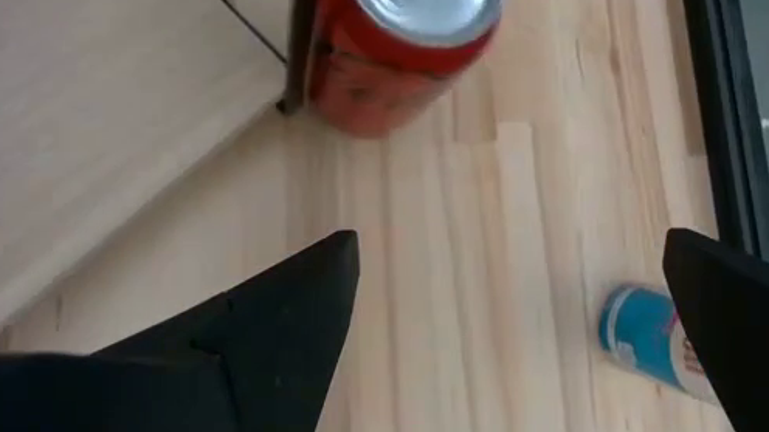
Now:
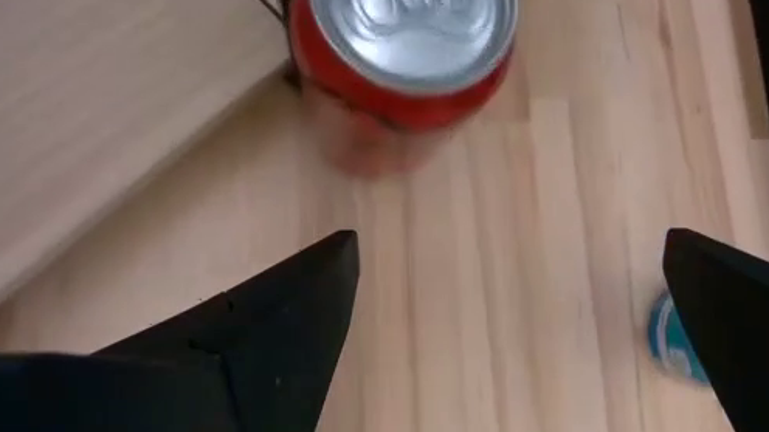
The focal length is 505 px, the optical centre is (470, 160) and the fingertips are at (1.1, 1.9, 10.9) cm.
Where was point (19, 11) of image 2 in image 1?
[20, 41]
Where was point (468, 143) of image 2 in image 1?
[441, 162]
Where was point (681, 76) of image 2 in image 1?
[629, 100]
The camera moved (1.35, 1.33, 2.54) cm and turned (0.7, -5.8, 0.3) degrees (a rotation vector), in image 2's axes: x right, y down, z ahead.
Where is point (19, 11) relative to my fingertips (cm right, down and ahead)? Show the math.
Same point in image 1: (20, 41)
Lens distortion: small
Corrected for the turn = (20, 41) rotated by (-0.7, 5.8, -0.3) degrees = (105, 59)
Shift in x = 105 - 19 = 86 px
Pixels from centre = 105 - 470 = -365 px
Depth = (focal length * move right - pixels from centre * move ahead) / shift = (505 * 1.35 - (-365) * 2.54) / 86 = (681.75 - (-927.1)) / 86 = 1608.85 / 86 = 18.7 cm
Right of the camera ≈ -16.9 cm
Down from the camera ≈ -5.6 cm
From the fingertips = (right, down, depth) - fingertips = (-16.9, -5.6, 18.7) - (1.1, 1.9, 10.9) = (-18.0, -7.5, 7.8) cm
Between the fingers? no
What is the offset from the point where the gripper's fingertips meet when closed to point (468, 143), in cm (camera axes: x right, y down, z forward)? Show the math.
Same point in image 1: (441, 162)
Lens distortion: small
Corrected for the turn = (441, 162) rotated by (-0.7, 5.8, -0.3) degrees = (492, 168)
Shift in y = 168 - 143 = 25 px
Pixels from centre = 168 - 160 = 8 px
Depth = (focal length * move down - pixels from centre * move ahead) / shift = (505 * 1.33 - 8 * 2.54) / 25 = (671.65 - 20.32) / 25 = 651.33 / 25 = 26.1 cm
Right of the camera = (x - centre x) * depth / focal length = (468 - 470) * 26.1 / 505 = -0.1 cm
Down from the camera = (y - centre y) * depth / focal length = (143 - 160) * 26.1 / 505 = -0.9 cm
From the fingertips = (right, down, depth) - fingertips = (-0.1, -0.9, 26.1) - (1.1, 1.9, 10.9) = (-1.2, -2.8, 15.2) cm
Between the fingers? no
